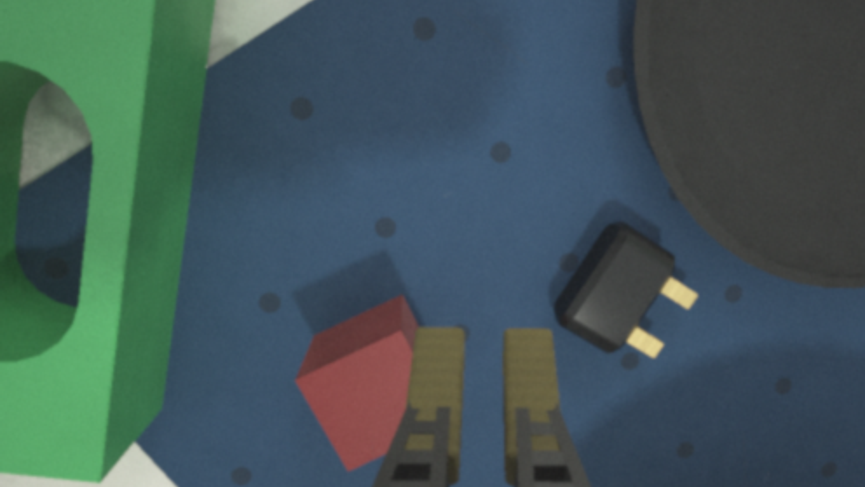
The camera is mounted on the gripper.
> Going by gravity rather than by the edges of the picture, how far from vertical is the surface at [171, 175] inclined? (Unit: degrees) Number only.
0
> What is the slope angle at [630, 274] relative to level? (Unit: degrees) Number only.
0
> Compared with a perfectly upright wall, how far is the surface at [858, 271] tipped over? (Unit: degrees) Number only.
47
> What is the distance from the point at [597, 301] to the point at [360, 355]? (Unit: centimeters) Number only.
8.1
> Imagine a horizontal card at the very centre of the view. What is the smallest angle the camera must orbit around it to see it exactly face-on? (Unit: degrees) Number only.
13
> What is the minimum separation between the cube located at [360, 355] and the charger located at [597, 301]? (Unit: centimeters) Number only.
4.6
